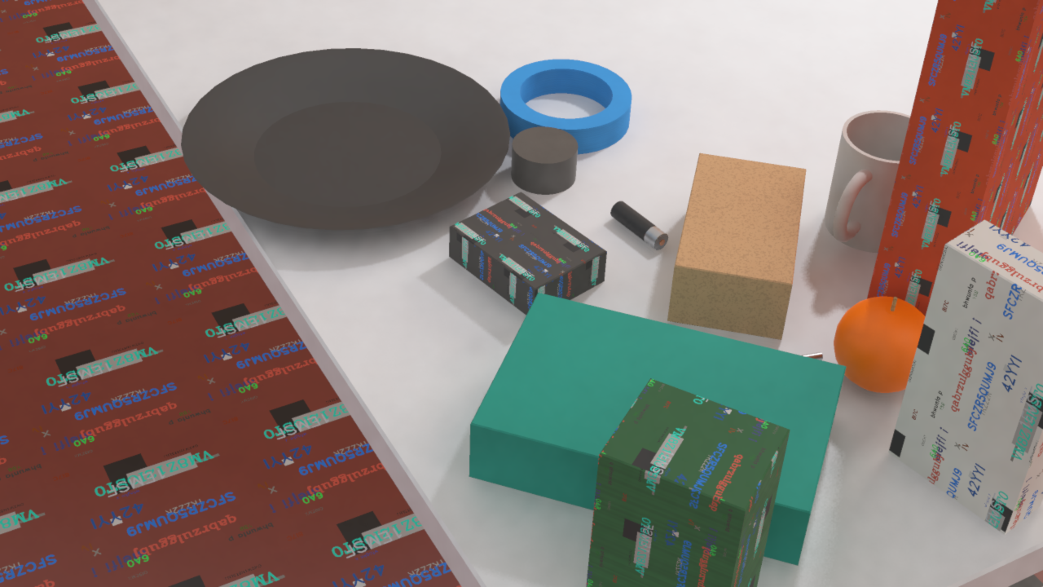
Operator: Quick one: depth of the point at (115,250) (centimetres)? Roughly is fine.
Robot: Roughly 215cm from the viewpoint.
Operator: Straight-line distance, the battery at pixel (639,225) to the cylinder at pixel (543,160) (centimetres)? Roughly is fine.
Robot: It comes to 9cm.
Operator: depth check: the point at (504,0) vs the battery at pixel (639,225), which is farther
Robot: The point at (504,0), I'd say.
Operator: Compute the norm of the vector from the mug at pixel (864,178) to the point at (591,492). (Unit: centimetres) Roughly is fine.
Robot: 33cm or so.
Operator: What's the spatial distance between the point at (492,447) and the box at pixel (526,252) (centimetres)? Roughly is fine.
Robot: It's about 20cm.
